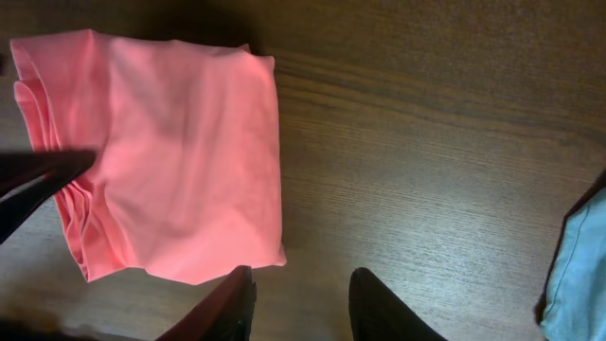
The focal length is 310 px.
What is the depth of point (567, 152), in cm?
25.3
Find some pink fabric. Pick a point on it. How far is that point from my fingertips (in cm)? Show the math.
Where the fingertips would meet: at (299, 282), depth ≈ 9.5 cm
Pink fabric: at (165, 103), depth ≈ 20.2 cm
Forward = object depth - fingertip depth = 20.2 - 9.5 = 10.7 cm
Right of the fingertips ≈ -8.9 cm
Down from the fingertips ≈ -7.9 cm
Distance = √(forward² + right² + down²) = √(10.7² + (-8.9)² + (-7.9)²) = 16.0 cm
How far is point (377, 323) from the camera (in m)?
0.066
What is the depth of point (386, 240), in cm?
29.0
